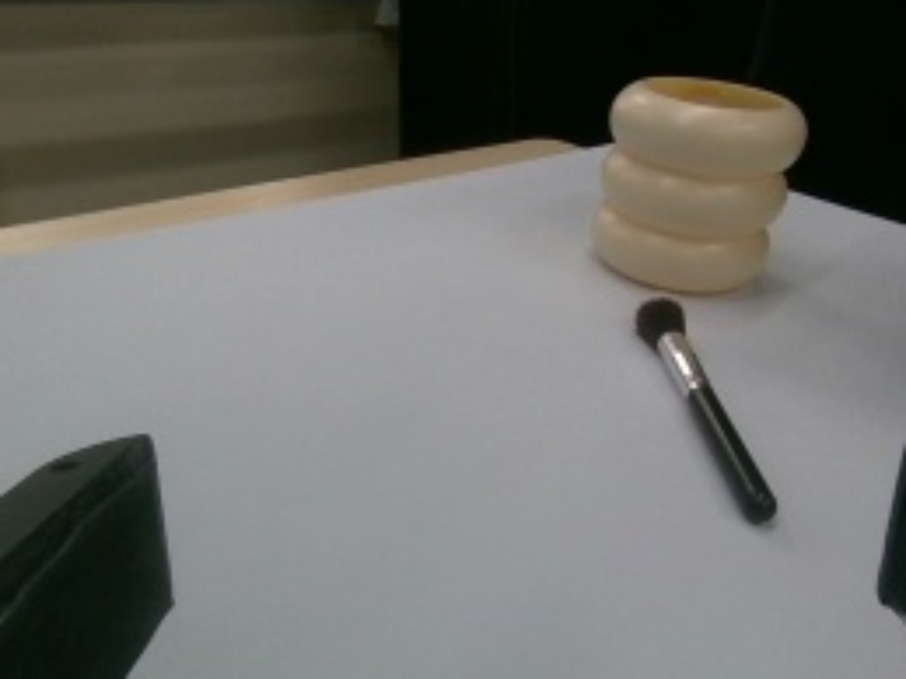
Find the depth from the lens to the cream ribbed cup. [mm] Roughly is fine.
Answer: 374 mm
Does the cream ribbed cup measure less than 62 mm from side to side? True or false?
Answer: false
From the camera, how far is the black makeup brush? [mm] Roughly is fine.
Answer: 366 mm
